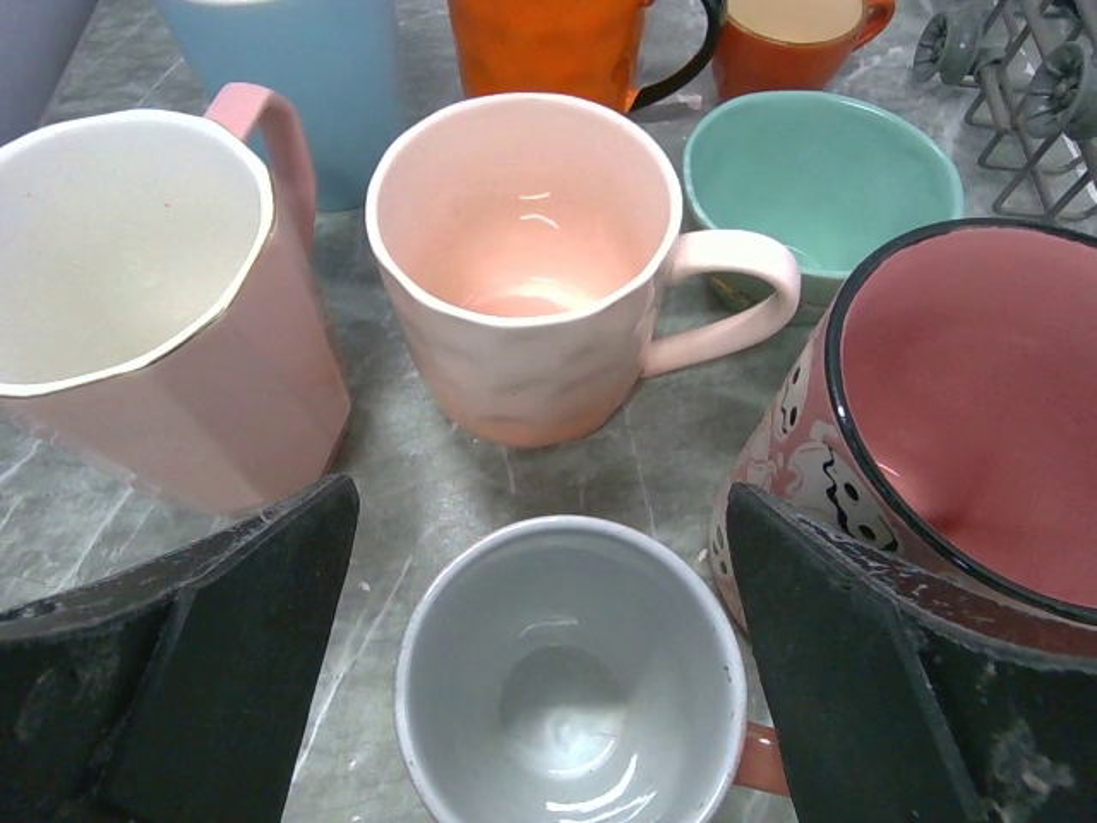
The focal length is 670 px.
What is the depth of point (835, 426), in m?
0.12
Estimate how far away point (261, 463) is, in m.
0.19
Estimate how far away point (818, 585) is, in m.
0.10
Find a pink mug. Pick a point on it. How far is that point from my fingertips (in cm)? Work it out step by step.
Where the fingertips would meet: at (552, 501), depth ≈ 14.9 cm
Pink mug: at (155, 359), depth ≈ 13.6 cm
Ahead = object depth - fingertip depth = 13.6 - 14.9 = -1.3 cm
Right of the fingertips ≈ -8.1 cm
Down from the fingertips ≈ -3.0 cm
Total distance = √(ahead² + right² + down²) = √((-1.3)² + (-8.1)² + (-3.0)²) = 8.7 cm
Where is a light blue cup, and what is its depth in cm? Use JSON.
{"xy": [326, 52], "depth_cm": 22.8}
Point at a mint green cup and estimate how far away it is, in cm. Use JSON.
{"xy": [825, 172], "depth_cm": 26.1}
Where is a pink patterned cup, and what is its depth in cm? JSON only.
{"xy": [928, 427], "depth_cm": 20.5}
